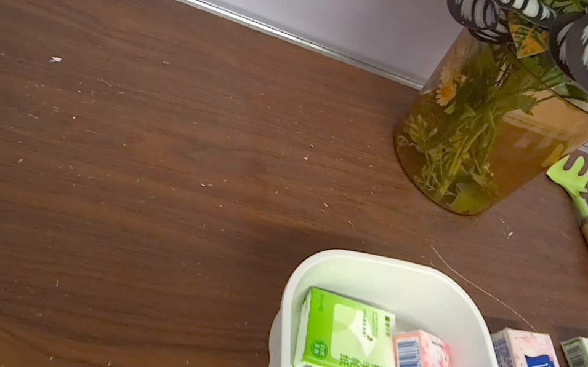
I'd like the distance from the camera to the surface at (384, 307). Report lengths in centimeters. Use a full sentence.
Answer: The range from the camera to the surface at (384, 307) is 34.8cm.
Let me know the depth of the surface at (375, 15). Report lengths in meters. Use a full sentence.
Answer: The surface at (375, 15) is at a depth of 0.522m.
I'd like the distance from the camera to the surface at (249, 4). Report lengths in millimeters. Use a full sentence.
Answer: The camera sees the surface at (249, 4) at a depth of 515mm.
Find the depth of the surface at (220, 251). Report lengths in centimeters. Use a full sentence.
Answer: The range from the camera to the surface at (220, 251) is 33.6cm.
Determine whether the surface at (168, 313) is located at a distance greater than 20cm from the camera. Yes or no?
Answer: yes
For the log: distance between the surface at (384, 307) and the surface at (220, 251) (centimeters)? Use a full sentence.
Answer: Going straight from the surface at (384, 307) to the surface at (220, 251) covers 14.4cm.
